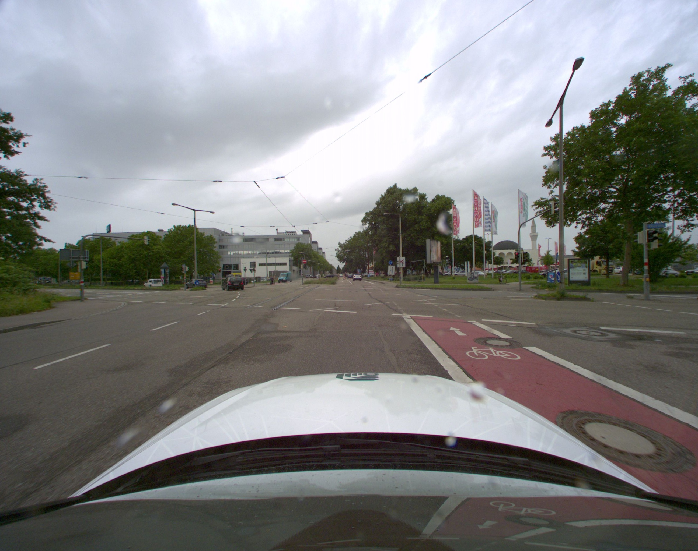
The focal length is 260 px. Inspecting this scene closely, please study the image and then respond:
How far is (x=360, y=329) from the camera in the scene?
23.6 ft

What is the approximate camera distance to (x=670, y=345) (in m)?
5.19

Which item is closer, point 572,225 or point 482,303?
point 482,303

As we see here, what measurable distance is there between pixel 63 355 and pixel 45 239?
3663cm

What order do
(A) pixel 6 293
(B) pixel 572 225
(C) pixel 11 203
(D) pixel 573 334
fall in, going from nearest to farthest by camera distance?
(D) pixel 573 334 < (A) pixel 6 293 < (B) pixel 572 225 < (C) pixel 11 203

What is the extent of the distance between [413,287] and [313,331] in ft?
67.8

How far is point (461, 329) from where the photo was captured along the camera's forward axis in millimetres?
6850

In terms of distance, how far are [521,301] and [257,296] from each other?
1757cm

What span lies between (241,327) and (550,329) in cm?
871

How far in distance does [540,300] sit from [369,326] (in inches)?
411

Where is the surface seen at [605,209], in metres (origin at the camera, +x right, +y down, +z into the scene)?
(20.20, -5.14, 20.94)

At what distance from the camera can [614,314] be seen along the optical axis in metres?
8.73

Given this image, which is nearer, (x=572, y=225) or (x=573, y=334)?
(x=573, y=334)

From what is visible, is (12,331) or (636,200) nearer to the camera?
(12,331)

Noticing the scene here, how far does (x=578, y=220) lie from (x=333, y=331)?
86.0 ft

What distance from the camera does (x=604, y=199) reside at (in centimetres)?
1867

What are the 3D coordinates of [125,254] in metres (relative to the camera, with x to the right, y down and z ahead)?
(-51.14, -4.35, 58.57)

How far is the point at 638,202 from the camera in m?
20.0

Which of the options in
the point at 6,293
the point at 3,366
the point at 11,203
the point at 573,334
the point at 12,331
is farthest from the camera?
the point at 11,203

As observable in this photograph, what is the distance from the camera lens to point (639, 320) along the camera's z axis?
7.66 m

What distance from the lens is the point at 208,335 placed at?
682 centimetres

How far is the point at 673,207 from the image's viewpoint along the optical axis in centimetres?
1867

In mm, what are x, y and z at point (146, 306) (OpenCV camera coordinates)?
(-12598, 1920, 15869)
